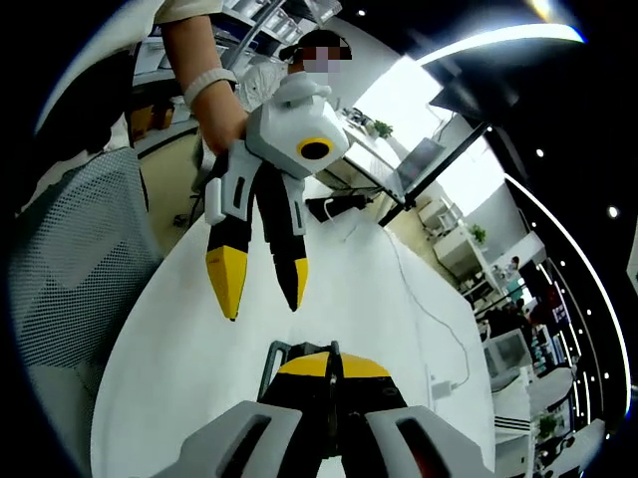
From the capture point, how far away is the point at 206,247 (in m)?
0.278

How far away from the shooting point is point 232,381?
0.195 m

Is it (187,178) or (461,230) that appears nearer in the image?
(187,178)

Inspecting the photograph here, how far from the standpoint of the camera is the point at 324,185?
0.637 metres

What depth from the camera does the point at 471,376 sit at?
53.8cm

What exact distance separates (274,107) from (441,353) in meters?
0.661

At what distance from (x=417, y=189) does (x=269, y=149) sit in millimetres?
839

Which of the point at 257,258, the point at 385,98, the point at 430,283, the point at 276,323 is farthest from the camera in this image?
the point at 385,98

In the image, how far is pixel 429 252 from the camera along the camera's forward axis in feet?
12.251

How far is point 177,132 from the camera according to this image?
118.5 centimetres

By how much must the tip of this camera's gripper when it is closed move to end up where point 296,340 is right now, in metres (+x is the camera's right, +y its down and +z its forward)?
(-0.050, 0.065, 0.160)

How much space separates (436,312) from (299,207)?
24.35 inches

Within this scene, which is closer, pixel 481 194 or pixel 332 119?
pixel 332 119

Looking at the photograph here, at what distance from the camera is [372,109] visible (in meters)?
3.602

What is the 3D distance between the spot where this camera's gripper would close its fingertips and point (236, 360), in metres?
0.162

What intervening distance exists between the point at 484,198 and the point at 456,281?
7.665ft

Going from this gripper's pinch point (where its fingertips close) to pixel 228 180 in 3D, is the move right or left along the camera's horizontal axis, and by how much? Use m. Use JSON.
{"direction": "left", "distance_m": 0.072}

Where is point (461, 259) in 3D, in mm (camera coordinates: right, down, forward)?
(2623, 138, 3596)

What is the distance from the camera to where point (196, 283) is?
239mm

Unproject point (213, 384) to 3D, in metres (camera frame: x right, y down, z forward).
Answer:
(-0.130, 0.150, 0.179)

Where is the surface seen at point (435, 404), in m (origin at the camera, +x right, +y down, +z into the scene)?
(0.256, 0.367, 0.361)

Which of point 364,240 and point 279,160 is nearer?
point 279,160

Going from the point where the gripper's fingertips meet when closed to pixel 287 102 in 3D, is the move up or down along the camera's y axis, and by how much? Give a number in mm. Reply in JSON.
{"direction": "up", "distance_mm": 176}

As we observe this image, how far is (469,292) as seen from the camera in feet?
11.143

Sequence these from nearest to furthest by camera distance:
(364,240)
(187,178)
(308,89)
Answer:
(308,89) < (364,240) < (187,178)

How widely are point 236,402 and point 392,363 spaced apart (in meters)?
0.304

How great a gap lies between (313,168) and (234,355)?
22.7 cm
